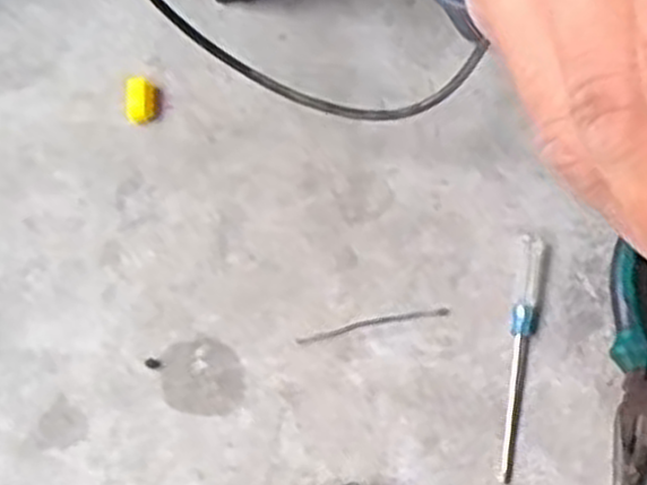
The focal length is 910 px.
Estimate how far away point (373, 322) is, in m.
0.454
